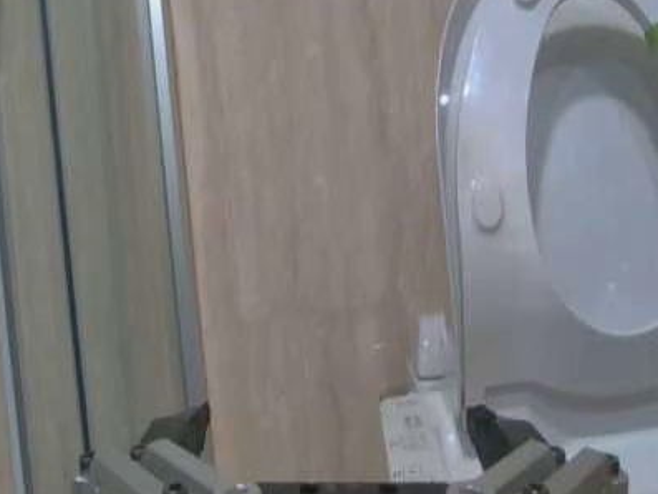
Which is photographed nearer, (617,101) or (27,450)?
(27,450)

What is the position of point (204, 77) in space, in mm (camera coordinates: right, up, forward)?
(-232, 235, 983)

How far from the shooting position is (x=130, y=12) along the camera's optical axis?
3.017ft

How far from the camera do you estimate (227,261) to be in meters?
0.97

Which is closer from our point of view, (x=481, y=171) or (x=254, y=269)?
(x=481, y=171)

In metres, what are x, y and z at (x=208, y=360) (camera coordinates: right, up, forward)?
(-0.223, -0.154, 0.969)

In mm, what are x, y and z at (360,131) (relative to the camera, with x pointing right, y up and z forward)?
(53, 157, 979)

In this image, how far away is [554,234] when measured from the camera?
67.5 centimetres

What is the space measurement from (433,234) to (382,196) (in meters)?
0.10

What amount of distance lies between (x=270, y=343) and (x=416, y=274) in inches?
10.99

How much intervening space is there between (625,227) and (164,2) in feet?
2.59

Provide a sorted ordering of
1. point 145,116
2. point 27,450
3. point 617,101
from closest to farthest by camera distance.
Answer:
point 27,450, point 617,101, point 145,116

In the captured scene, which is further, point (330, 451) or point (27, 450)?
point (330, 451)

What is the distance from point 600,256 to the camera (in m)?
0.67

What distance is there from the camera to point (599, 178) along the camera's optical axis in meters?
0.68

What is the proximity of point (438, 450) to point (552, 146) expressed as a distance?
31.8 cm

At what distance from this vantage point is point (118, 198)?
77.3 cm

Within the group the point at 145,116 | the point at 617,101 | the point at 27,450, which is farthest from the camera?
the point at 145,116

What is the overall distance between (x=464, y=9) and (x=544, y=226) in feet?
0.75

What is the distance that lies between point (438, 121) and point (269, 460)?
55.0cm

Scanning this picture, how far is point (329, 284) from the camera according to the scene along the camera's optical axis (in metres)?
0.97

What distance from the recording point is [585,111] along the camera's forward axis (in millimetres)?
691

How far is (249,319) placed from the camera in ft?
3.18
